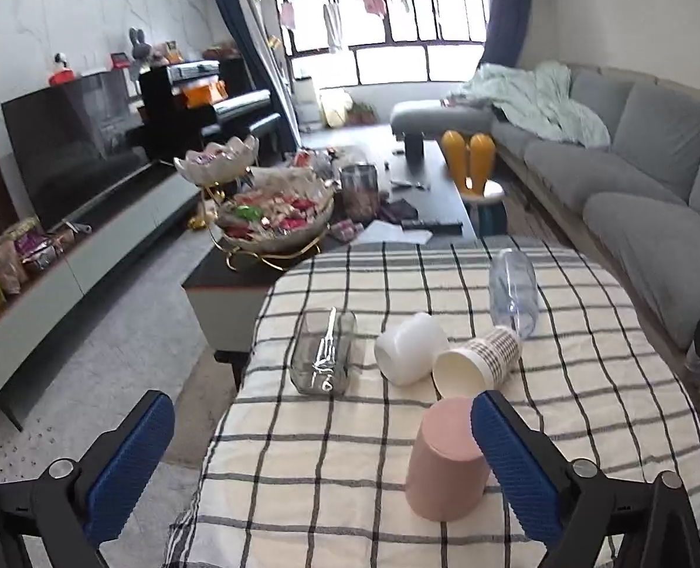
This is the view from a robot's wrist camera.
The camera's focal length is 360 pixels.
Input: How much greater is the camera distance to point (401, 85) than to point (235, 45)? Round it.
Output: 1.4 m.
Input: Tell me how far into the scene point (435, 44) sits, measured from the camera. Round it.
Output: 3.8 m.
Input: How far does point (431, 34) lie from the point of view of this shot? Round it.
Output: 3.7 m.
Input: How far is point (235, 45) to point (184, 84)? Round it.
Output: 1.1 m.
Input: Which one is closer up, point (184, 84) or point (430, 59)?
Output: Point (184, 84).
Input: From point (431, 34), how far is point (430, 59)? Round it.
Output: 0.4 m.
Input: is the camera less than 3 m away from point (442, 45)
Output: No.
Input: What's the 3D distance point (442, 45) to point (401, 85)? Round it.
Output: 0.8 m.
